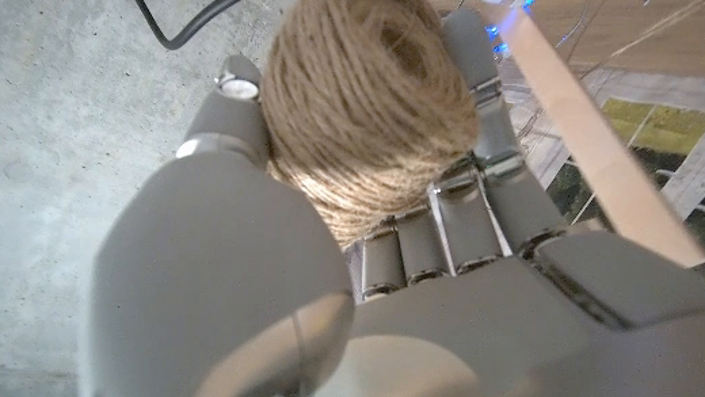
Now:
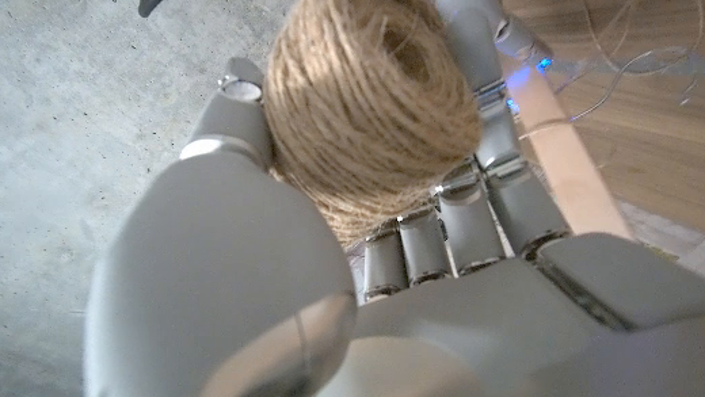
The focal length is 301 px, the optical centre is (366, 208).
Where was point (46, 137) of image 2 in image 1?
[83, 187]
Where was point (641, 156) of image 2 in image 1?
[667, 21]
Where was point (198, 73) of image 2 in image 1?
[194, 79]
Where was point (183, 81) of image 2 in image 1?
[183, 93]
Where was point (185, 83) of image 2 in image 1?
[185, 94]
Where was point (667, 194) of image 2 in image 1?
[699, 52]
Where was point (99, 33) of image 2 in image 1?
[93, 71]
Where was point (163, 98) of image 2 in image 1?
[170, 115]
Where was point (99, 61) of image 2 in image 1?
[102, 99]
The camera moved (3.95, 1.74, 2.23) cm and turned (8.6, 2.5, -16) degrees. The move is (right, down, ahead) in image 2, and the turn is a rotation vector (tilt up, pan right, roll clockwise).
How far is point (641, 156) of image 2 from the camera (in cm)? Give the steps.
In image 1: (667, 21)
Lens distortion: small, but non-square pixels can throw off triangulation
Depth by eye ≈ 43.2 cm
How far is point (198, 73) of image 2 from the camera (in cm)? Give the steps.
In image 1: (194, 79)
Lens distortion: small, but non-square pixels can throw off triangulation
Depth by eye ≈ 74.1 cm
